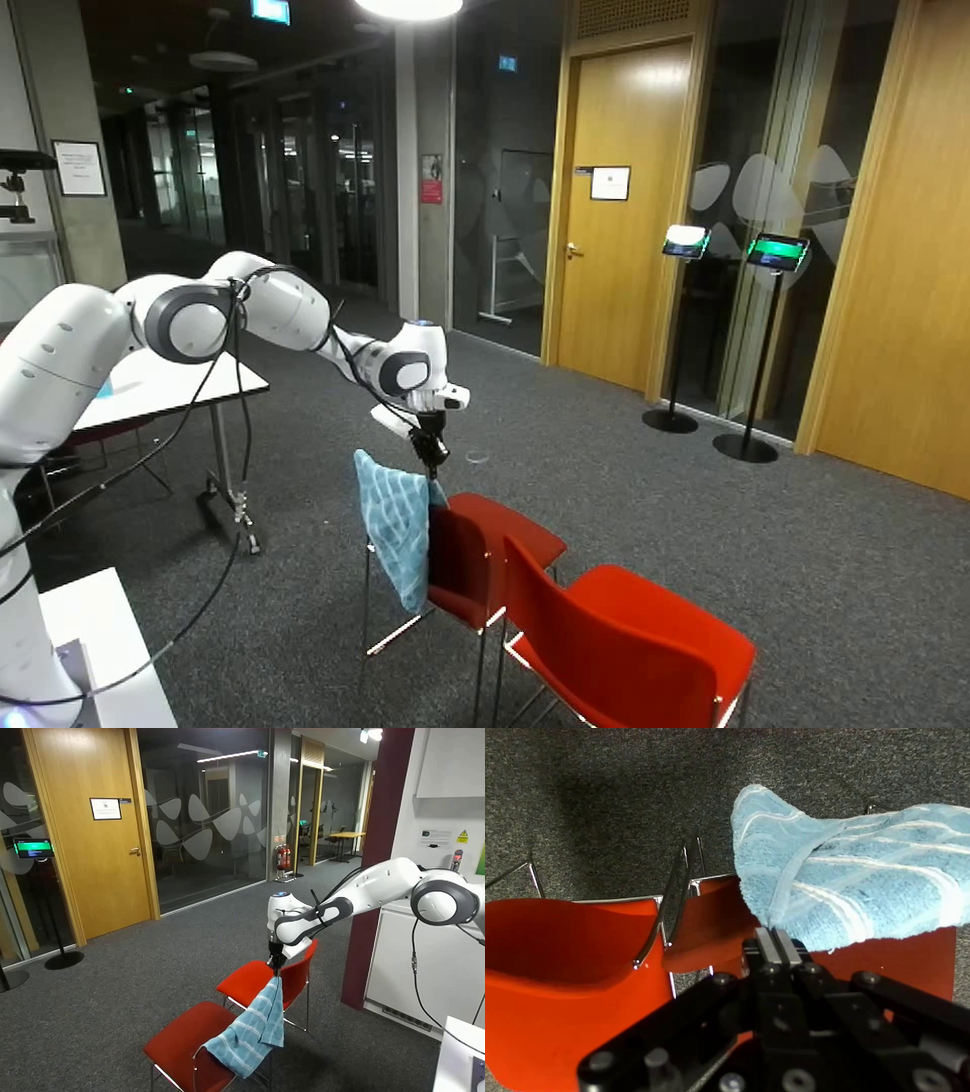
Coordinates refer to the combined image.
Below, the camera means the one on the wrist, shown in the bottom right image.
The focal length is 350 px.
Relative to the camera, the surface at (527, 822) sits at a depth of 96.5 cm.
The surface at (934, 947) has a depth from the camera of 63.5 cm.
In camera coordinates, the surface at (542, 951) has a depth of 38.6 cm.
